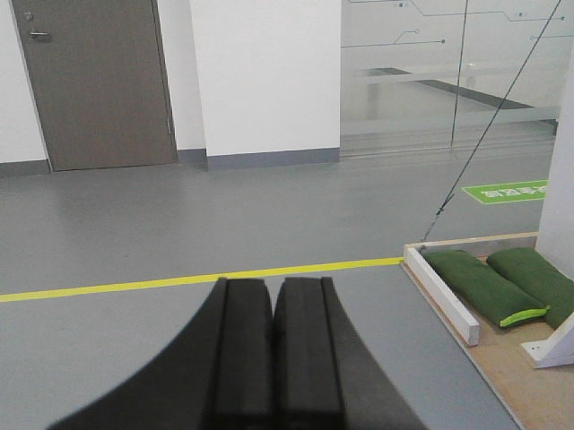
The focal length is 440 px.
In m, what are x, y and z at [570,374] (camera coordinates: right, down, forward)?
(0.823, 0.500, 1.240)

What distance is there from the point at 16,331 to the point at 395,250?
4.953ft

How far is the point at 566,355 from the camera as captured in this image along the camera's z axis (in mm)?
1258

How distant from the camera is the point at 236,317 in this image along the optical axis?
106 millimetres

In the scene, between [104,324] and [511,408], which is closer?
[511,408]

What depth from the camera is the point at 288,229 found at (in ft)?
7.21

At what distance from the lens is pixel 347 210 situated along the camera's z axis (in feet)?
7.79

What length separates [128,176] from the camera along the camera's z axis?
3125 mm

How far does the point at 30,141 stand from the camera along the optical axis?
124.50 inches

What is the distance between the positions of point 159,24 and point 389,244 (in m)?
2.12

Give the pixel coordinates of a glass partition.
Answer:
(448, 72)

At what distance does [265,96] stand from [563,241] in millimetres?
1945

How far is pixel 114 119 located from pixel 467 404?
2.81 metres

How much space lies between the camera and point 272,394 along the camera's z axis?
84mm

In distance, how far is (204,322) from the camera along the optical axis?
102 mm

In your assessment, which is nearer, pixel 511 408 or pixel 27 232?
pixel 511 408

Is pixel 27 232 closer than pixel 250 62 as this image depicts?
Yes

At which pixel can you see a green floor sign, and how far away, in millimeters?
(506, 192), 2527 millimeters

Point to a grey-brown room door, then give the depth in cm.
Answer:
(94, 81), 307.1 cm

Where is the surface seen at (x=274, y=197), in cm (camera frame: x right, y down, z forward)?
(-0.5, 1.4, 260.5)
